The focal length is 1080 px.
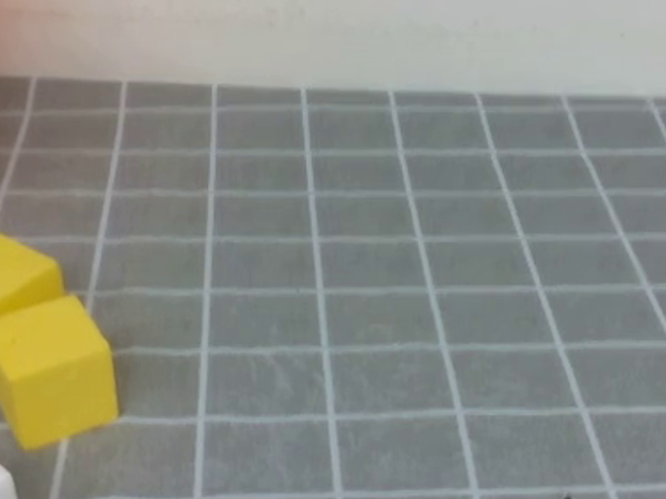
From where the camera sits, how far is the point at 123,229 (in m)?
0.526

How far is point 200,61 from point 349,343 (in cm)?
25.3

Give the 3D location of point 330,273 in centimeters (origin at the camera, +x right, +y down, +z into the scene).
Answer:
(-0.1, 1.1, 50.7)

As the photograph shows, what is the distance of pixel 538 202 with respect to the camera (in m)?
0.571

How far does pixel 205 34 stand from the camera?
0.641 meters

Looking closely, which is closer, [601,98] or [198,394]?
[198,394]

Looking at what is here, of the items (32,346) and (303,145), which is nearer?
(32,346)

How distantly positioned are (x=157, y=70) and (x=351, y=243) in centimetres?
19.4

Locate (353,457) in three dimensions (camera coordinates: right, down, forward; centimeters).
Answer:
(0.8, 8.0, 40.9)

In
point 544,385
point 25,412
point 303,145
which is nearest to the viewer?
point 25,412

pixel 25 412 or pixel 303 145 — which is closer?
pixel 25 412

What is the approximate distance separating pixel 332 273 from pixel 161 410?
11.9 centimetres

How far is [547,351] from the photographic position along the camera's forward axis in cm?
46.9

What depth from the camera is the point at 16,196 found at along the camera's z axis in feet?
1.781

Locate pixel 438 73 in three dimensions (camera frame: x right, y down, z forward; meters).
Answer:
(0.064, -0.106, 0.664)

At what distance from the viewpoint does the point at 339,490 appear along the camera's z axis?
1.293 feet

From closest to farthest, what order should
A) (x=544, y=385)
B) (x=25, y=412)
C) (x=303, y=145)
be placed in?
(x=25, y=412)
(x=544, y=385)
(x=303, y=145)

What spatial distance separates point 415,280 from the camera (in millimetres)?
506

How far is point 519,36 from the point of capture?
65.4 cm

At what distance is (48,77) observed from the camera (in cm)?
64.8

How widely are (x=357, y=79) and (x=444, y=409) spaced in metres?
0.285

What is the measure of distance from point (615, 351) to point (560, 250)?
0.078 meters

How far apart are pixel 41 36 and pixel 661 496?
429mm
